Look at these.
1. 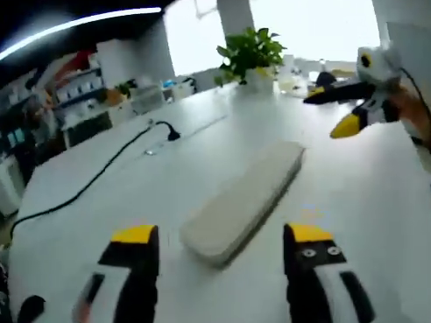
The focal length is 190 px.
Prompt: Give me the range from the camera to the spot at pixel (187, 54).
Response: ~3.33 m.

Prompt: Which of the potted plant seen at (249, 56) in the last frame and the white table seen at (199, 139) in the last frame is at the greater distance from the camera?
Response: The potted plant.

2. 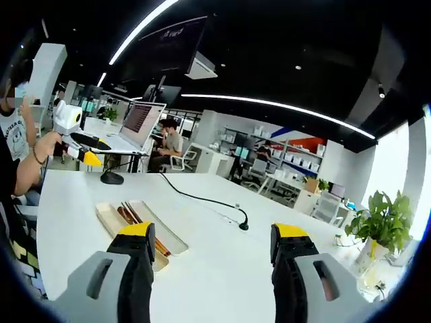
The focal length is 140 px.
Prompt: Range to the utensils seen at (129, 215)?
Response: ~0.31 m.

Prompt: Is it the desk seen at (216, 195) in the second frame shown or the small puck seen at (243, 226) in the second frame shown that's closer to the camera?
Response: The small puck.

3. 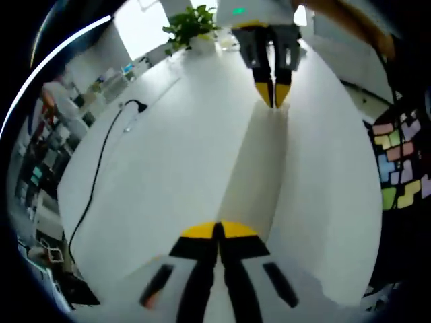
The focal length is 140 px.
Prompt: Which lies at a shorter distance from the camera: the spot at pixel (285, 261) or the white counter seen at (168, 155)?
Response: The spot at pixel (285, 261).

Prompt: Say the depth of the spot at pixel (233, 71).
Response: ~0.38 m.

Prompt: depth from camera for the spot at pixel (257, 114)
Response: ~0.24 m.

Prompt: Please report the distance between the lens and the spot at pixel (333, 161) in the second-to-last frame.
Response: ~3.44 m.

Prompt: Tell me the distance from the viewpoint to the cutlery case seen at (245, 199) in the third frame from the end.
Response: ~0.21 m.

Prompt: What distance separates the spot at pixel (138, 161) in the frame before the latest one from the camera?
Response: ~0.77 m.

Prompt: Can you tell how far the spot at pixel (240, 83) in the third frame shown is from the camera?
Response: ~0.33 m.

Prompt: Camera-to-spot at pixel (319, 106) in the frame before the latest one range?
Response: ~2.73 m.

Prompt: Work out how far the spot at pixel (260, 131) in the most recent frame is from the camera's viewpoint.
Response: ~0.21 m.

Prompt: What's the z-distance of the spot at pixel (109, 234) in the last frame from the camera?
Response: ~0.17 m.

